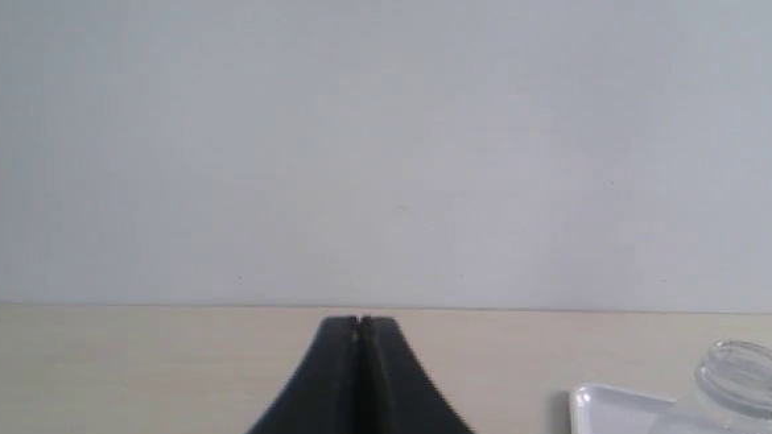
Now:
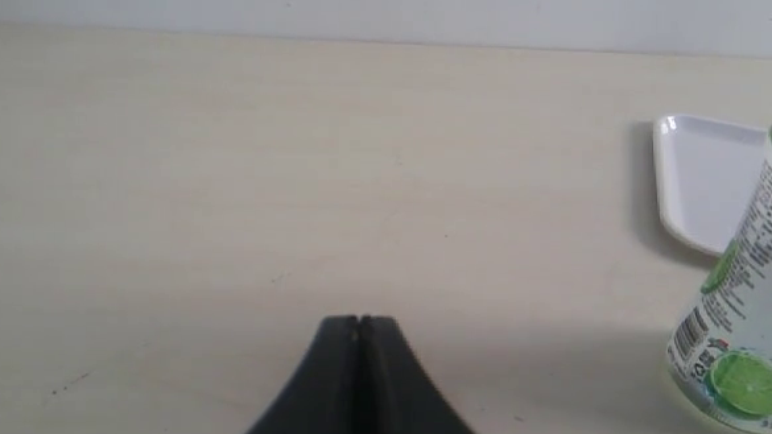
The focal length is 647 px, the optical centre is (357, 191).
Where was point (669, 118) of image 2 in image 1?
[583, 388]
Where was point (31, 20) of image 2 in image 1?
[0, 298]
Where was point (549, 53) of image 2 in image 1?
[477, 313]
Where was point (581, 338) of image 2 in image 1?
out of view
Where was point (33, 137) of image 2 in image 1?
out of view
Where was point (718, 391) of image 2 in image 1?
out of view
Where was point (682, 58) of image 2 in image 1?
[594, 315]
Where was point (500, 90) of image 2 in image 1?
[434, 358]
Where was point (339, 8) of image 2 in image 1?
[289, 279]
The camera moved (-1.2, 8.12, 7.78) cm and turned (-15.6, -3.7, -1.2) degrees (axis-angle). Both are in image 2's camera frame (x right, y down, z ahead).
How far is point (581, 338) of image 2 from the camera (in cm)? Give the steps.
In image 1: out of view, so can't triangulate
Depth by eye: about 35.6 cm
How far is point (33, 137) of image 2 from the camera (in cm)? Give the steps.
In image 1: out of view, so can't triangulate
Depth by eye: about 48.5 cm
